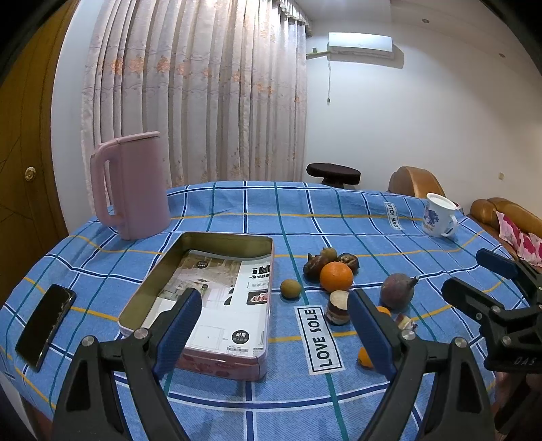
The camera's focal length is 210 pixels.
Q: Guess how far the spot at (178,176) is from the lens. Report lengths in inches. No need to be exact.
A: 45
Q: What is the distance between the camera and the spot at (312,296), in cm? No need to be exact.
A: 27
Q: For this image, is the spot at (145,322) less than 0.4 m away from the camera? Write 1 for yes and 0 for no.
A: 1
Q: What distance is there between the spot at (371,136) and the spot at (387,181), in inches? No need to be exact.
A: 24
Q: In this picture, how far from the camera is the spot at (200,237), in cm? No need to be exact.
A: 32
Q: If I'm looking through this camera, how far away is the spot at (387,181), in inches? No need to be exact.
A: 92
